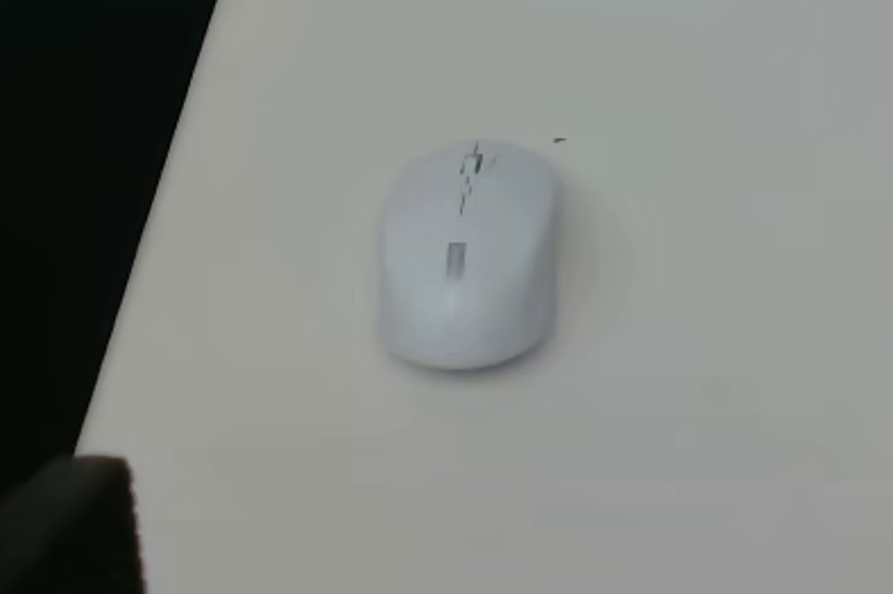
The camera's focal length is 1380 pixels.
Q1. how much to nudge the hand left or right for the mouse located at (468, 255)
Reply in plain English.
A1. It's 16 mm left.

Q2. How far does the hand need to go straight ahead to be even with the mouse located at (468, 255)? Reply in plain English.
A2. 300 mm.

